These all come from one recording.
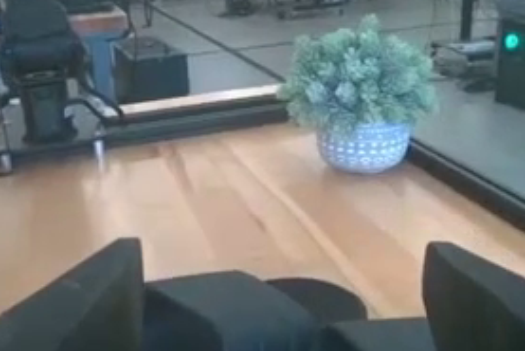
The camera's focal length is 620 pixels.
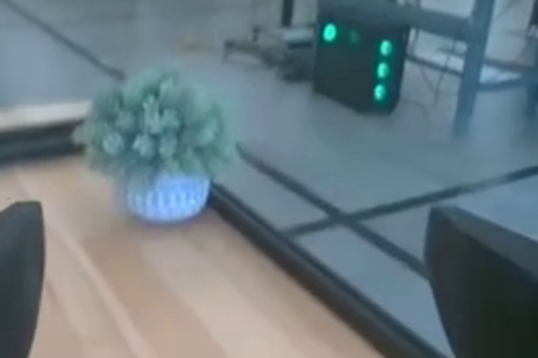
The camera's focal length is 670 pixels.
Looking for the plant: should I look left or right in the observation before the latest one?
right
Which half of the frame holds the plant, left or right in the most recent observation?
left
